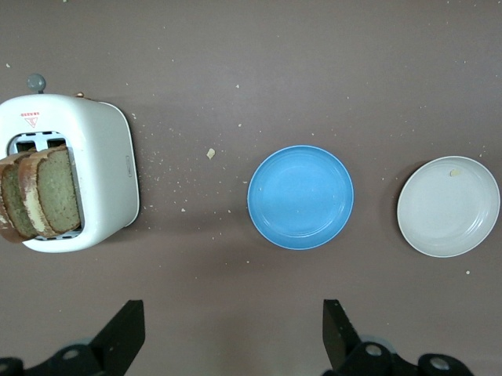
- If the brown crust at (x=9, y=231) were slid left in the camera's view with the gripper held still, would the two get closer?
= no
- To move the toaster farther from the frame's centre, would a right or left pan of the camera help?
= right
